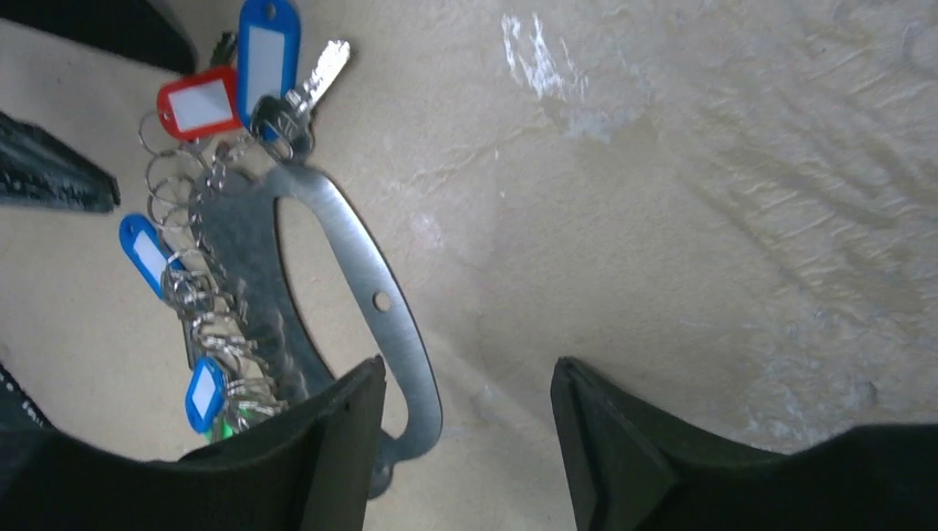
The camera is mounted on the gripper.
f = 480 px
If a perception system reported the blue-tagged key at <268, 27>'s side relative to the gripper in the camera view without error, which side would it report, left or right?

left

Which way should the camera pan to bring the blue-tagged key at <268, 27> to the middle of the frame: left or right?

left

